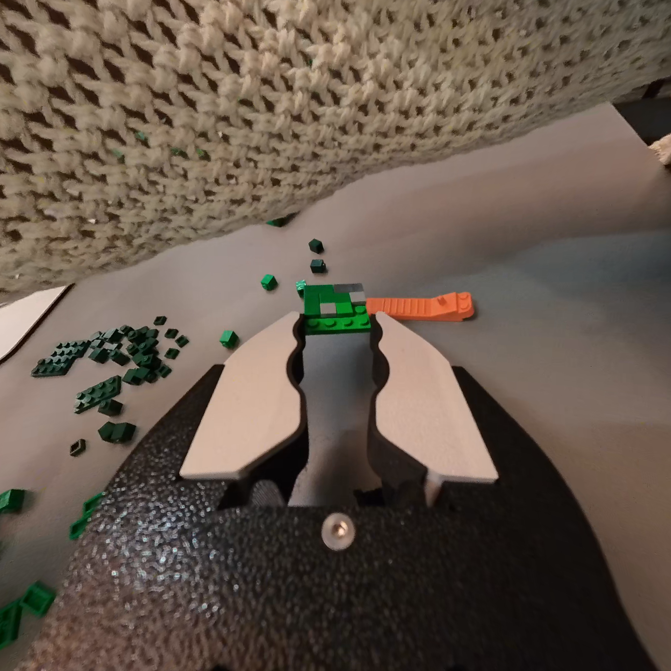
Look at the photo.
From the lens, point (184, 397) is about 81 mm away.
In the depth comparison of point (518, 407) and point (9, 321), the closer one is point (518, 407).
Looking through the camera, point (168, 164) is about 94 mm away.
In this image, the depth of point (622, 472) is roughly 124 mm.
